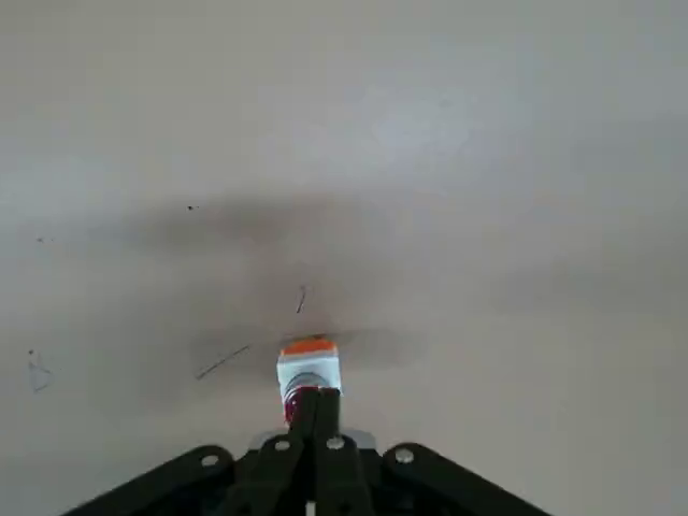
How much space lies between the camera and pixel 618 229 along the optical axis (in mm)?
286

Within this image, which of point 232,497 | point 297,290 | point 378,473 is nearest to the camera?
point 232,497

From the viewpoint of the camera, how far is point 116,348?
29.0 cm

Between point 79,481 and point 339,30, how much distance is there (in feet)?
1.21

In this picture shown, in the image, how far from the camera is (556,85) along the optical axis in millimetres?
267

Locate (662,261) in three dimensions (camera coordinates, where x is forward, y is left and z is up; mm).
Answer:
(291, -224, -1)

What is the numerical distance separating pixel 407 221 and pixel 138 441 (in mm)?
252

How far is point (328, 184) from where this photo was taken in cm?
27.4

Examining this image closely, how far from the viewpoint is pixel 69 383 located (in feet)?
0.96

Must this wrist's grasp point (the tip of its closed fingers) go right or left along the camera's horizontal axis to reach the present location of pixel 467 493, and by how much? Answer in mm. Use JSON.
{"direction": "right", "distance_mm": 34}

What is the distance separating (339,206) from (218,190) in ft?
0.26

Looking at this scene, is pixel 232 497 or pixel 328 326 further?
pixel 328 326

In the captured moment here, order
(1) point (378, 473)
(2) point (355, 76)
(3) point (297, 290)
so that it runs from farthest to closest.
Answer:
(3) point (297, 290), (2) point (355, 76), (1) point (378, 473)

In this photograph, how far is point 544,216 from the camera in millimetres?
282

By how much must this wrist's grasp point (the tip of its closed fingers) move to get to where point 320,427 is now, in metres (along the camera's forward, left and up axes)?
(-0.036, -0.001, 0.006)

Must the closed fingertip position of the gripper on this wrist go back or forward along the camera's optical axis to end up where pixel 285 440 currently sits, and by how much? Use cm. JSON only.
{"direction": "back", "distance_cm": 4.4}

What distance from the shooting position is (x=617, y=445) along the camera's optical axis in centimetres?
31.8

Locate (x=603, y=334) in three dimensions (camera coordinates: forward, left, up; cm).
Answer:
(30.0, -18.8, -5.5)

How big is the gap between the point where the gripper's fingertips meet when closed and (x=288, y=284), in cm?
13.8

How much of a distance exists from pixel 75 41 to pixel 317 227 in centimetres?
18.6

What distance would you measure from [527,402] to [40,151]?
1.237ft

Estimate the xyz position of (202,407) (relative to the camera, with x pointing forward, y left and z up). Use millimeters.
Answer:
(300, 103, -107)

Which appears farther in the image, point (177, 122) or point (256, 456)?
point (177, 122)

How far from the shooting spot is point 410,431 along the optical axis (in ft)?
1.01

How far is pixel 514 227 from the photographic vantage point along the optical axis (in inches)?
11.15

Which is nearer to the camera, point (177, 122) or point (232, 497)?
point (232, 497)

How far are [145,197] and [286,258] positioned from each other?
0.10 metres
